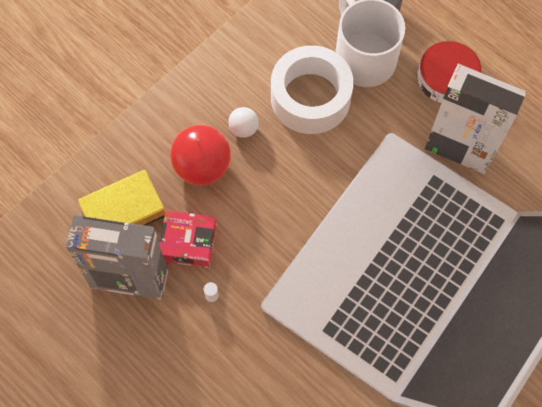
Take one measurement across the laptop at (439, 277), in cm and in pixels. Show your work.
True span ≈ 30.6 cm
Endpoints: (365, 384), (495, 198)
Span in the image = sqrt((495 - 365)^2 + (384 - 198)^2) = 227 px
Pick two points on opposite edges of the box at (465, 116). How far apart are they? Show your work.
True span ≈ 8.8 cm
Endpoints: (440, 105), (506, 133)
Span in the image = sqrt((506 - 440)^2 + (133 - 105)^2) = 72 px
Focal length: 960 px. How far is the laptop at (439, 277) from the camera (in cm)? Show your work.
Distance = focal length * true span / span in the image = 960 * 30.6 / 227 = 129.4 cm
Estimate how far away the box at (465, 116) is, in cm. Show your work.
Distance = focal length * true span / span in the image = 960 * 8.8 / 72 = 117.3 cm
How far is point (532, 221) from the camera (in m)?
1.23
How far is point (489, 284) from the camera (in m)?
1.20
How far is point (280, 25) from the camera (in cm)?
138.5
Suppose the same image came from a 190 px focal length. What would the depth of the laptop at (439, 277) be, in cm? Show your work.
Distance = focal length * true span / span in the image = 190 * 30.6 / 227 = 25.6 cm
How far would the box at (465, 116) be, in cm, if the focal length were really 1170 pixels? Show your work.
Distance = focal length * true span / span in the image = 1170 * 8.8 / 72 = 143.0 cm
